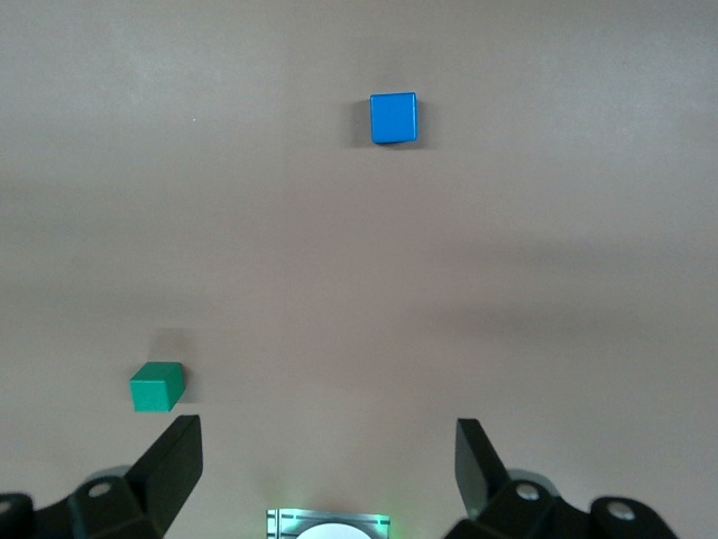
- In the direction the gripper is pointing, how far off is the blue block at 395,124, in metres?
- Close to 0.329 metres.
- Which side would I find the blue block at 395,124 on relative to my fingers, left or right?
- The blue block at 395,124? right.
